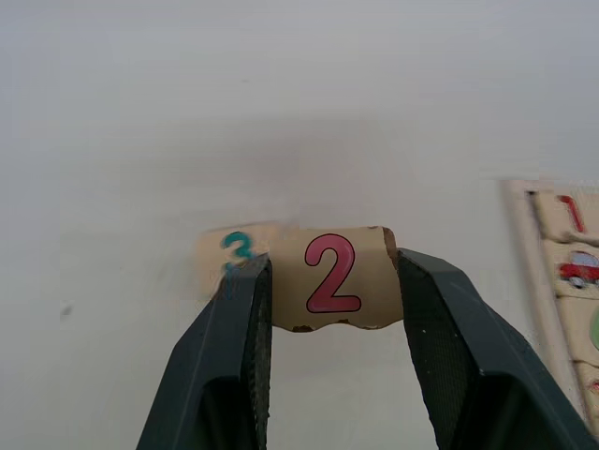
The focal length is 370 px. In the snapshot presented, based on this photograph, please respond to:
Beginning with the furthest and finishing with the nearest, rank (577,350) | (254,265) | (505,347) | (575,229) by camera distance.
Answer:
(575,229)
(577,350)
(254,265)
(505,347)

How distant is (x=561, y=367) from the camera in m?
0.144

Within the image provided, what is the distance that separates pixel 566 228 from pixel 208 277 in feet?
0.545

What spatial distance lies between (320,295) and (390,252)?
21mm

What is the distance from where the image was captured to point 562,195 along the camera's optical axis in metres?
0.182

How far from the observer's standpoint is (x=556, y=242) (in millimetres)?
171

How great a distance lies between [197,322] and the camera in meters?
0.068

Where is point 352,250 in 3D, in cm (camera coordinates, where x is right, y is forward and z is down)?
(1.4, 9.6, 0.7)

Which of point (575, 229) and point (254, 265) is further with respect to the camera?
point (575, 229)

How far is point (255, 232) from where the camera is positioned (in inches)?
6.26

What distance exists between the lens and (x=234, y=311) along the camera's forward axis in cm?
6.9

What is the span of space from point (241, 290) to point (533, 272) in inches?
5.78

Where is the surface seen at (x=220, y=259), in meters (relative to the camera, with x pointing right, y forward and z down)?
(-0.033, 0.152, 0.014)

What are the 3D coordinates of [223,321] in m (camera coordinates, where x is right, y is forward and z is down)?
(-0.014, 0.067, 0.017)

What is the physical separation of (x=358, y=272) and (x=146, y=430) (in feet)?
0.192

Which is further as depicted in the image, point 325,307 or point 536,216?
point 536,216

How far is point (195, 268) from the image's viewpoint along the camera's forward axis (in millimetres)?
154

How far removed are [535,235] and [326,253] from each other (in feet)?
0.425

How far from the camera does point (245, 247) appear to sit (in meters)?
0.155

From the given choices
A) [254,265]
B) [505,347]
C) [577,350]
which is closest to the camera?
[505,347]

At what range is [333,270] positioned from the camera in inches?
3.73

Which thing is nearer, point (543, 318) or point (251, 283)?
point (251, 283)
